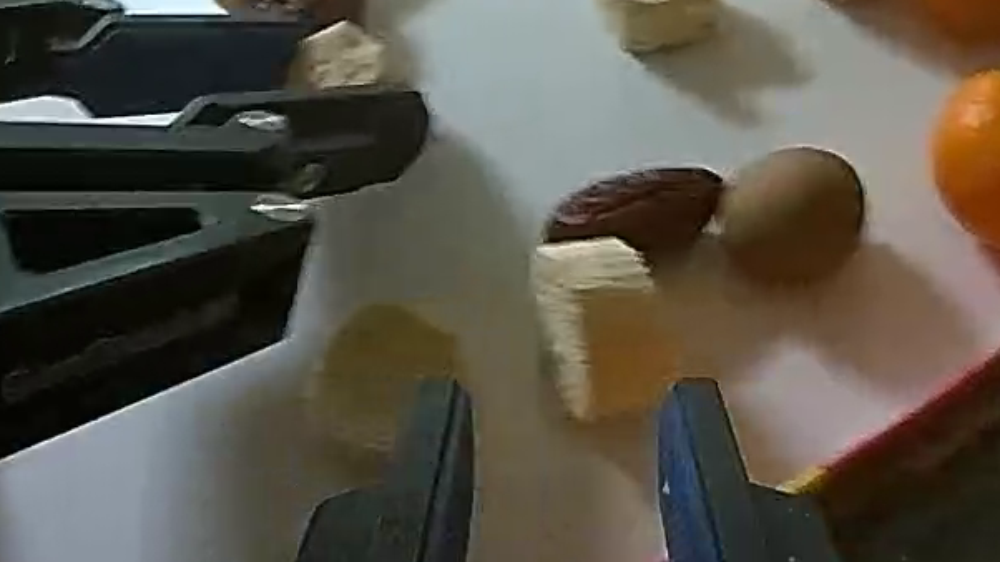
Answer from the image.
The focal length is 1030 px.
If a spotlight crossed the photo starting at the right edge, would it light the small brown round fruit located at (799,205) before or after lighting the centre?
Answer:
before
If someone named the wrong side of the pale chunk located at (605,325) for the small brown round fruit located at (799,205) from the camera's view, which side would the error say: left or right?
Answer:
left
